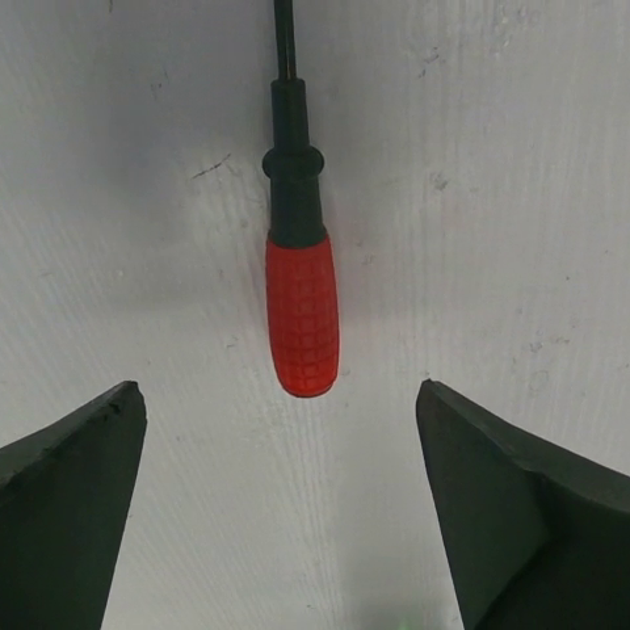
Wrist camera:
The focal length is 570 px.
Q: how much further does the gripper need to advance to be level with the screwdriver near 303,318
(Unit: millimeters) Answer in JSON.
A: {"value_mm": 29}
